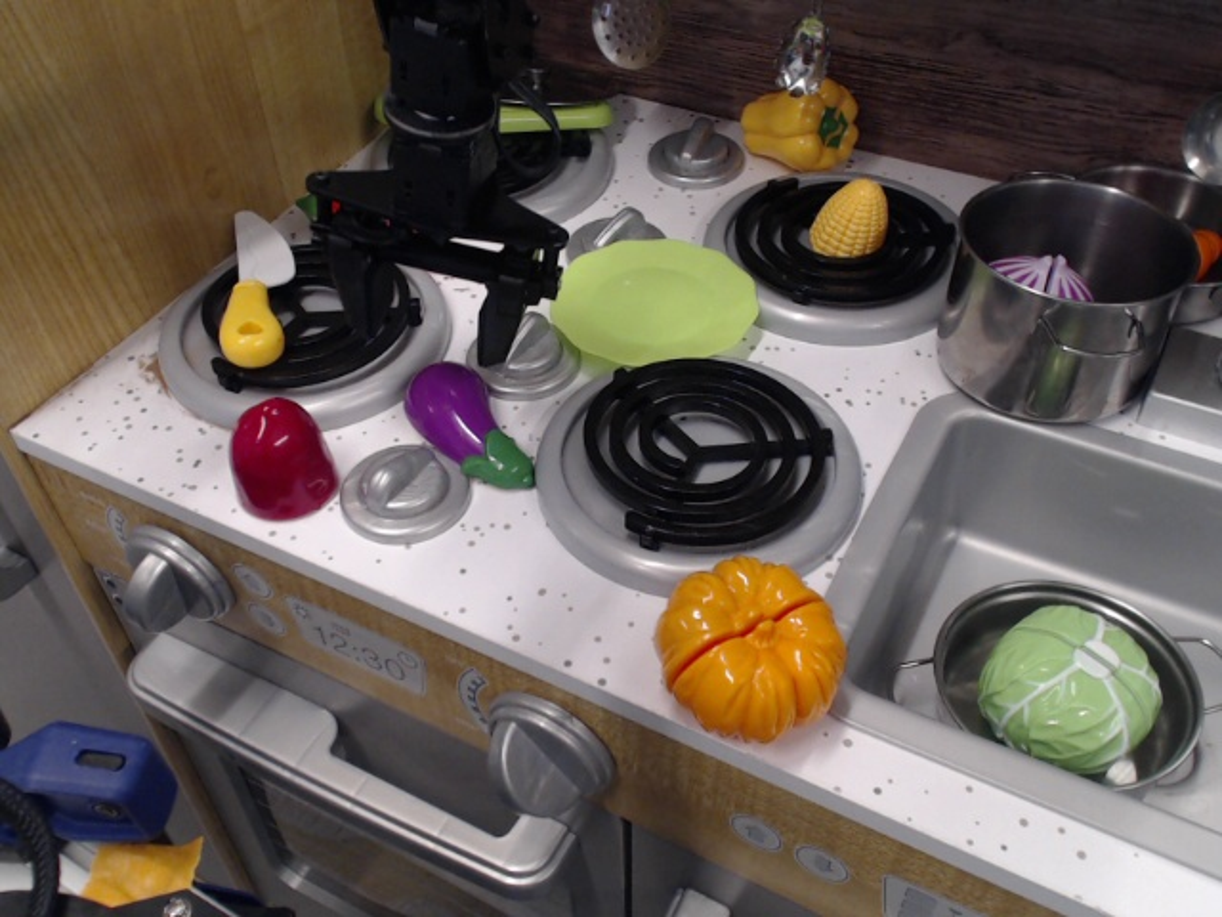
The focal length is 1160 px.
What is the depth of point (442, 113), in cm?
40.3
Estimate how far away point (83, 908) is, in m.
0.264
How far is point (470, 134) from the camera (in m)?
0.406
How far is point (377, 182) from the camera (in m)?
0.453
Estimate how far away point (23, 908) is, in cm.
26.5
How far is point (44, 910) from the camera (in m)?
0.264
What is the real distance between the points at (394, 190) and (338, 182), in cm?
3.0
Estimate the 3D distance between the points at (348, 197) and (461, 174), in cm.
5.2
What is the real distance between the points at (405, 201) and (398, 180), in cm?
0.9
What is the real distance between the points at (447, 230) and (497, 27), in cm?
8.4
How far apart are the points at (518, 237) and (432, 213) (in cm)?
3.3
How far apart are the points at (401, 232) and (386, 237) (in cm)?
0.7
